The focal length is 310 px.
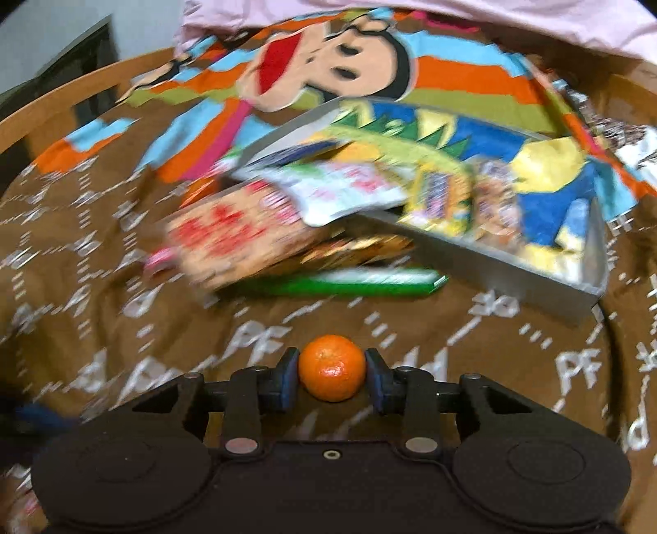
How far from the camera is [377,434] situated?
0.130 m

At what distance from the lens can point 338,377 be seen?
120mm

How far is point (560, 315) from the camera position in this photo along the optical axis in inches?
6.17

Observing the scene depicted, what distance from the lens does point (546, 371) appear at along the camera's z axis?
0.443 ft

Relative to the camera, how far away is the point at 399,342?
166 mm

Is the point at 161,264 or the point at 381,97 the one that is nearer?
the point at 161,264

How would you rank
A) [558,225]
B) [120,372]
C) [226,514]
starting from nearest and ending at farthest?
1. [226,514]
2. [120,372]
3. [558,225]

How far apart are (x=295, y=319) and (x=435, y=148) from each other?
276mm

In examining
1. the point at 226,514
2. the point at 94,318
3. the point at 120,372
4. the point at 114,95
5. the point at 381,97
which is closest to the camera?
the point at 226,514

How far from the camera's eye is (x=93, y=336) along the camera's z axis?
15.6 centimetres

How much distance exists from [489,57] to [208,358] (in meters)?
0.633

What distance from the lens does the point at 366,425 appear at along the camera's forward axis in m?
0.133

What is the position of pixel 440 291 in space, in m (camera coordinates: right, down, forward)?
(0.069, 0.006, 0.188)

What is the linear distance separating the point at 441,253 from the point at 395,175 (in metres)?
0.110

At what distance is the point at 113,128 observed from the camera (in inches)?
13.21

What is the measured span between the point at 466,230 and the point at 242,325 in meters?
0.169

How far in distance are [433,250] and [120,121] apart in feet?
1.618

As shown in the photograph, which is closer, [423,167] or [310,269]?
[310,269]

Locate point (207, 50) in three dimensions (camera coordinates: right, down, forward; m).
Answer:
(-0.336, -0.625, 0.597)

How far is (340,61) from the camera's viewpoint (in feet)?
1.428

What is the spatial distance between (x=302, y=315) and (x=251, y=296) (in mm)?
39

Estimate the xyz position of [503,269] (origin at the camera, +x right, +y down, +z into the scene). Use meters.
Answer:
(0.105, -0.008, 0.168)

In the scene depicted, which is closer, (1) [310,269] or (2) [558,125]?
(1) [310,269]
